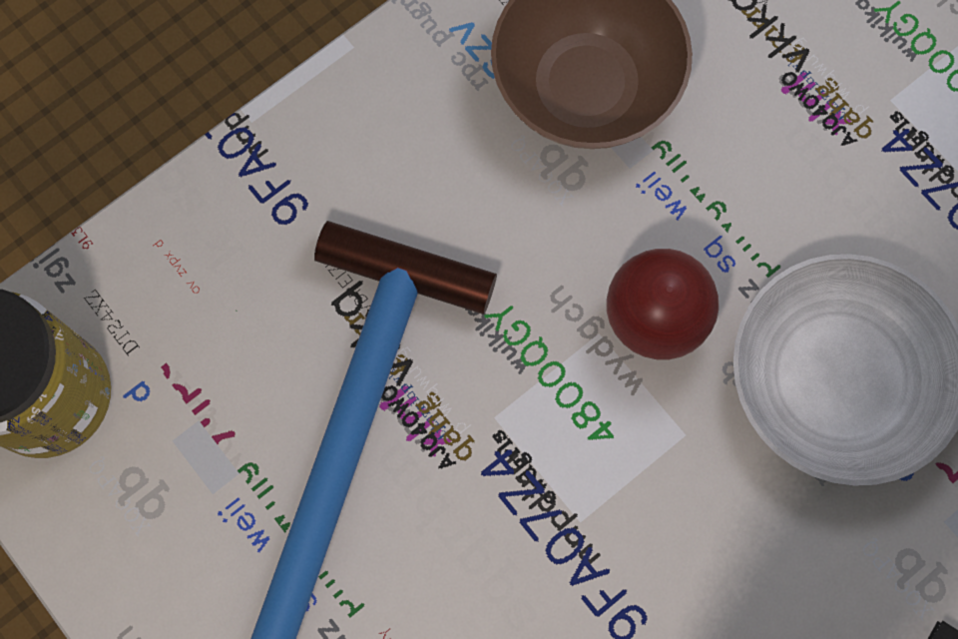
**How wide does the hand have to open to take the ball at 663,304 in cm? Just the number.**
6.4

